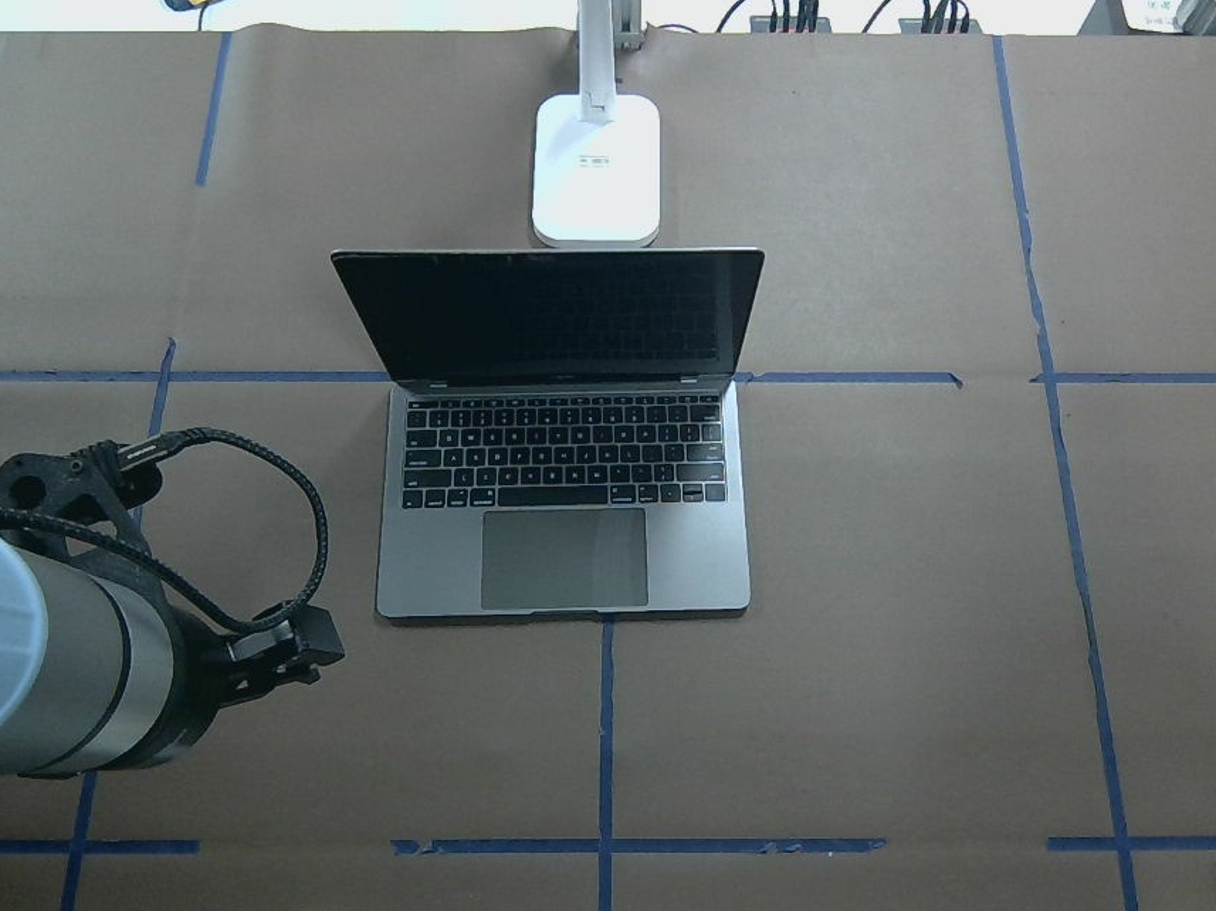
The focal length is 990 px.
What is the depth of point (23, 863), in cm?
74.4
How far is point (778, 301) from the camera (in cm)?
92.8
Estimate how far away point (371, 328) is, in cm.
90.0
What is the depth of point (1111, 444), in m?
0.88
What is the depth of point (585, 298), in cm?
90.3
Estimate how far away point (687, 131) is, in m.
0.99
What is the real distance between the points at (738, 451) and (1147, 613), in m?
0.36
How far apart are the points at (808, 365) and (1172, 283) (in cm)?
36.2
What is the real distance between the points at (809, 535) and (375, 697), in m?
0.38
